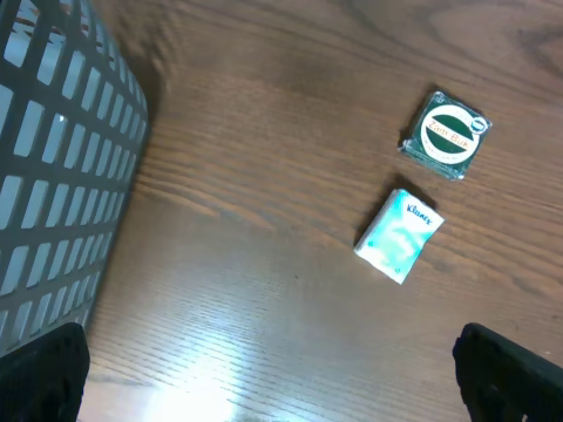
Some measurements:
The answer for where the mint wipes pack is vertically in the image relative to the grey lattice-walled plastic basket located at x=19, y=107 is down.
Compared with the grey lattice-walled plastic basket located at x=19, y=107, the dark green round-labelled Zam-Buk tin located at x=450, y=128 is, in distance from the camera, farther.
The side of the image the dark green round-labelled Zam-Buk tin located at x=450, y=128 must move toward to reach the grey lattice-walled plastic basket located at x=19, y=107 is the left.
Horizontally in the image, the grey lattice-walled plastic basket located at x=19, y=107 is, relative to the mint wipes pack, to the left.
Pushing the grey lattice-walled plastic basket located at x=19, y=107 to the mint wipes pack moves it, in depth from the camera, farther
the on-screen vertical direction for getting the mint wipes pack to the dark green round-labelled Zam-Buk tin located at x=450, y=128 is up
